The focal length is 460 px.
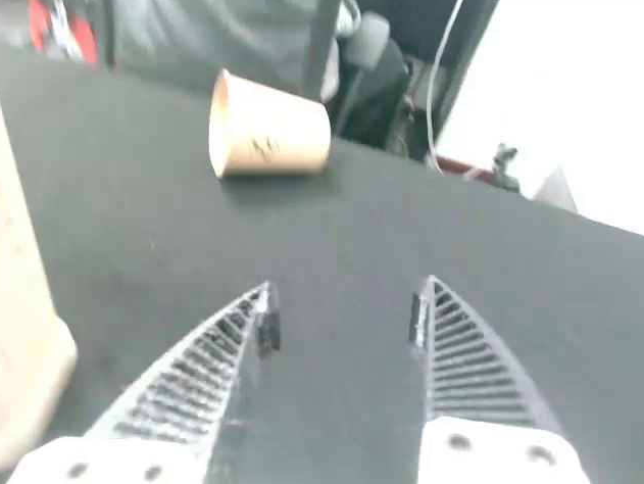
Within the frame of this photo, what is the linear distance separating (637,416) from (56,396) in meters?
0.321

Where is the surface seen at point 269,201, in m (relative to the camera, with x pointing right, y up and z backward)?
(-0.043, 0.033, -0.377)

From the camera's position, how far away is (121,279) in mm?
293

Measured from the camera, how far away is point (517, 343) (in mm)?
305

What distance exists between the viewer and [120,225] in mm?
330

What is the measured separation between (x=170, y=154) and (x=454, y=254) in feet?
0.834

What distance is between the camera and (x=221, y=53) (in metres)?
0.746

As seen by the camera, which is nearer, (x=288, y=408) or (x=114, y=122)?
(x=288, y=408)

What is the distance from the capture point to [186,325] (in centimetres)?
27.3

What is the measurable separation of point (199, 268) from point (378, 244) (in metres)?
0.135

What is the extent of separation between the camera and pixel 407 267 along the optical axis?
1.125 ft

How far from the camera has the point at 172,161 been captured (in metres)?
0.396

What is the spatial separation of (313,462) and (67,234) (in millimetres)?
222

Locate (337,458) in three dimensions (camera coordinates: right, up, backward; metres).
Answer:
(0.007, -0.106, -0.230)

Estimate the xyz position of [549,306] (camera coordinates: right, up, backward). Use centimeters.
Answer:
(16.3, -4.6, -33.7)

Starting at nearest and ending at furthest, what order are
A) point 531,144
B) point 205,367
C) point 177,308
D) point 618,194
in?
point 205,367 < point 177,308 < point 618,194 < point 531,144

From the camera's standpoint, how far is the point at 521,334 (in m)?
0.312

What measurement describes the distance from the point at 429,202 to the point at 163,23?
1.868 ft

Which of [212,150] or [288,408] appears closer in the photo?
[288,408]

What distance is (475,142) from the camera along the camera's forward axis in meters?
1.553

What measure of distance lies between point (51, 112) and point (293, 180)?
0.234 meters

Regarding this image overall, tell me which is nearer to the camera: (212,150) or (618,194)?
(212,150)

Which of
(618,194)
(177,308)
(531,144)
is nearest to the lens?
(177,308)
